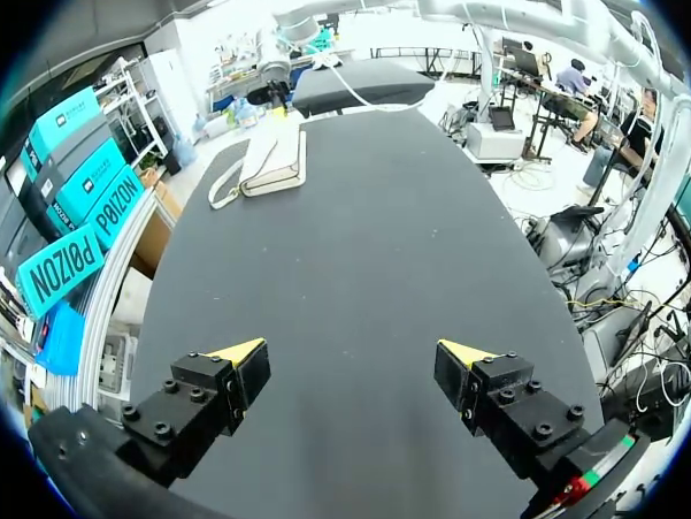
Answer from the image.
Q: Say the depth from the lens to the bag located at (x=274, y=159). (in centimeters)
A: approx. 45.1 centimeters
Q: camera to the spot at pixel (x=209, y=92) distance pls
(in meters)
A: approx. 3.266 meters
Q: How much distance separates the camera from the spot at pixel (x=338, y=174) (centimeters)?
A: approx. 47.2 centimeters
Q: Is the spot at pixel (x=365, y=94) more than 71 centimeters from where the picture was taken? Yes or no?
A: yes
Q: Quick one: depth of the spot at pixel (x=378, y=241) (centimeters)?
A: approx. 35.1 centimeters
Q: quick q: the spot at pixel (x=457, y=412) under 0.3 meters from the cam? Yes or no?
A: yes
